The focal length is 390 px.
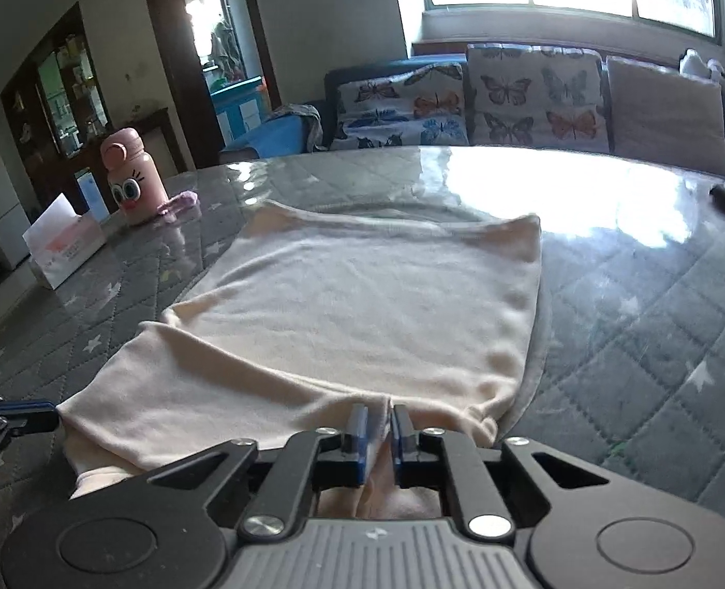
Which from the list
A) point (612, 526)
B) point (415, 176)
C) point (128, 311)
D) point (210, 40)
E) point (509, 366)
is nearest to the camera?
point (612, 526)

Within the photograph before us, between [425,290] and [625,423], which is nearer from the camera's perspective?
[625,423]

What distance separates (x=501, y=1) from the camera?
72.71 inches

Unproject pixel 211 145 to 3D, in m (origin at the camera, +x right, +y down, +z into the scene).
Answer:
(-1.159, -1.152, 2.643)

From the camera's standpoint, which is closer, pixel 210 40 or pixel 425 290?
pixel 425 290

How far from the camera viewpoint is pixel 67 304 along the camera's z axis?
0.39 metres

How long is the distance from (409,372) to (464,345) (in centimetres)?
3.9

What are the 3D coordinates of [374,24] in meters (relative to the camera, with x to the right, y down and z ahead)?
(0.049, -1.417, 1.654)

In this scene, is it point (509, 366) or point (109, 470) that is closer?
point (109, 470)

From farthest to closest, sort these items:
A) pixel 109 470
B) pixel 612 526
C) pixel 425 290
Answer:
pixel 425 290 > pixel 109 470 > pixel 612 526

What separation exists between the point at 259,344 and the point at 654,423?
0.852 ft

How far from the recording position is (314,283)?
1.020ft

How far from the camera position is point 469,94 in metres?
1.53

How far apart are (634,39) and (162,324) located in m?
2.77

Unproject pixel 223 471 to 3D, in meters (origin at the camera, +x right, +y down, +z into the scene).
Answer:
(-0.030, 0.037, 0.072)

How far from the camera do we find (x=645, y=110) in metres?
1.20

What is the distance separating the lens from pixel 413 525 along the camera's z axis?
5.3 centimetres

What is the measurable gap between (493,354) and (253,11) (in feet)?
7.85

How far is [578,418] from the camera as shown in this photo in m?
0.17

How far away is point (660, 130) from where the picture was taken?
3.886ft

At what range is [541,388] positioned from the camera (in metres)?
0.20

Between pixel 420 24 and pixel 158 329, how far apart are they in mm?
2444

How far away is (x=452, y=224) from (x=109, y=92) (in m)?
3.40
